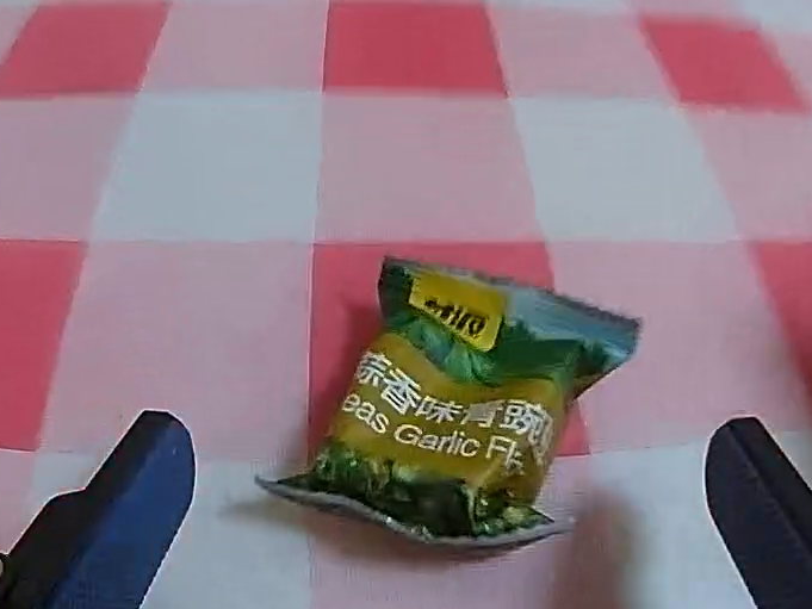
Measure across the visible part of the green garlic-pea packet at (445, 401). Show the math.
Actual size ≈ 4.0 cm
Edges: (358, 358), (554, 455)
Apparent size = √((554 − 358)² + (455 − 358)²) = 219 px
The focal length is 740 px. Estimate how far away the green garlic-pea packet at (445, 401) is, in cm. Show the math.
Depth = focal length × actual size / apparent size = 740 × 4.0 / 219 = 13.5 cm
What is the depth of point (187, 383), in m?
0.144
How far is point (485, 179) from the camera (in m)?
0.195
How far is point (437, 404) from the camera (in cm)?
12.9
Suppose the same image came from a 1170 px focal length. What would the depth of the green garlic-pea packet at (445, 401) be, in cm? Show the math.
Depth = focal length × actual size / apparent size = 1170 × 4.0 / 219 = 21.4 cm
